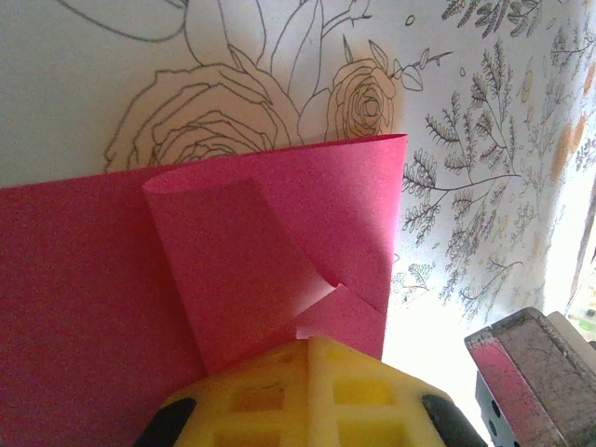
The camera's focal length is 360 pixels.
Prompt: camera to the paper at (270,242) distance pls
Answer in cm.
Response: 7.2 centimetres

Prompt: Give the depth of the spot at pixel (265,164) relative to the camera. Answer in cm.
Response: 6.7 centimetres

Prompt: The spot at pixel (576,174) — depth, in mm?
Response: 297 millimetres

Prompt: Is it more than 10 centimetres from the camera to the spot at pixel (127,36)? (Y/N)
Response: N

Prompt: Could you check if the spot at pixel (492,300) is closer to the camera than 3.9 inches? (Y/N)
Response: N

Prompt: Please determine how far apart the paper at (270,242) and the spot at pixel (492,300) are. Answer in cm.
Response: 18.8 centimetres

